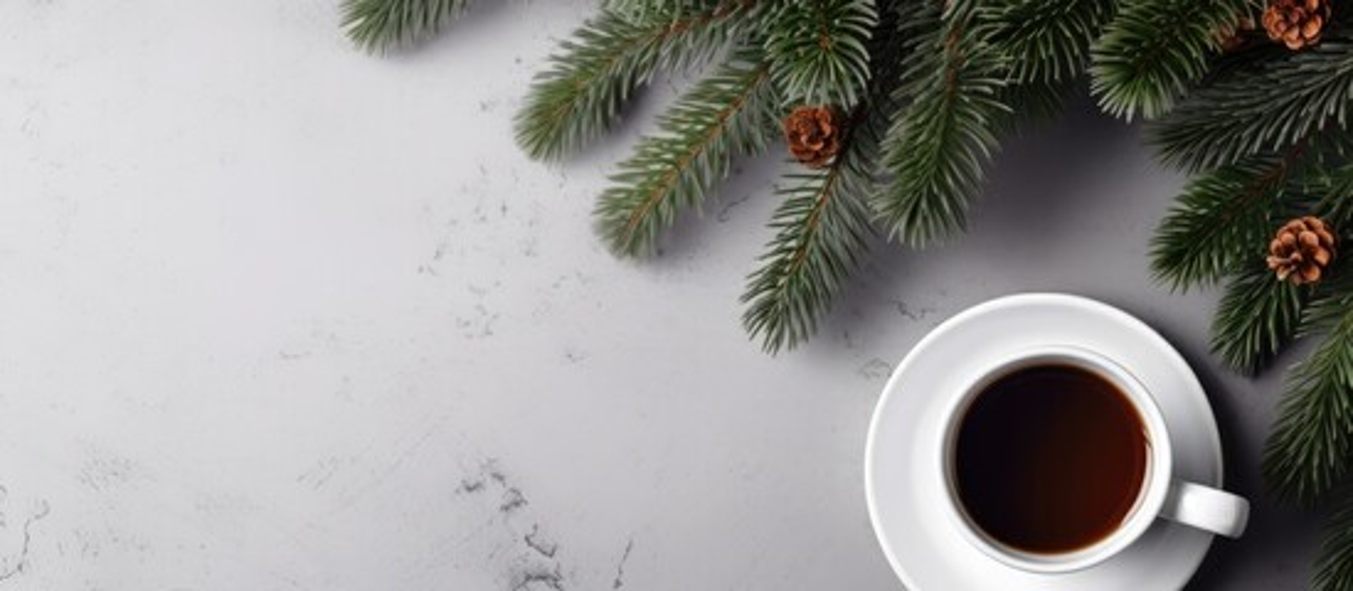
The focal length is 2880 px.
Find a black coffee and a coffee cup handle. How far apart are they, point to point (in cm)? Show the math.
Black coffee: pixel (1051, 459), depth ≈ 110.2 cm
Coffee cup handle: pixel (1206, 508), depth ≈ 105.2 cm
Offset across the image ≈ 5.2 cm
Depth offset = 110.2 − 105.2 = 5.0 cm
Straight-line distance = √(offset across the image² + depth offset²) = √(5.2² + 5.0²) = 7.2 cm
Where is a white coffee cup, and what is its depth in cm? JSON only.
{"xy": [1149, 491], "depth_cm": 107.1}
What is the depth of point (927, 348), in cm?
112.1
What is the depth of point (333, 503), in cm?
118.9
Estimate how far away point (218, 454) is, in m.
1.194
